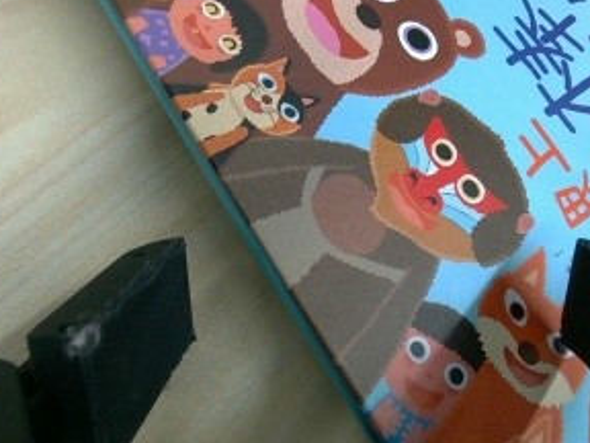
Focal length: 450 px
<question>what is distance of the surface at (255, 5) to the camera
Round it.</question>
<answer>0.09 m</answer>
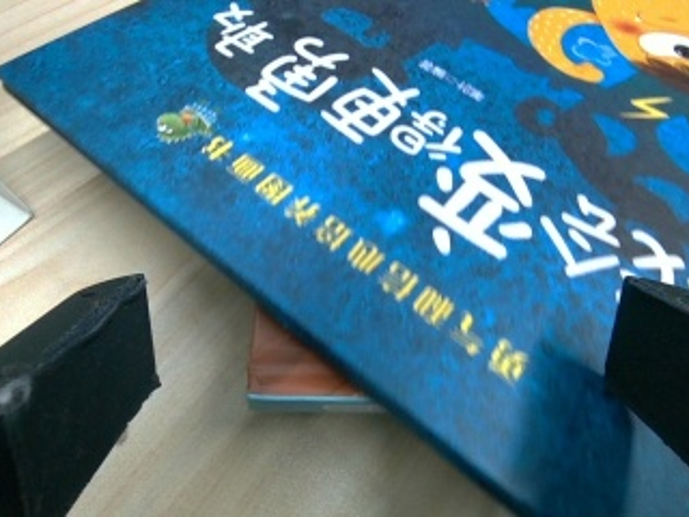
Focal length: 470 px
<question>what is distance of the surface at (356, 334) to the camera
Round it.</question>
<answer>0.09 m</answer>
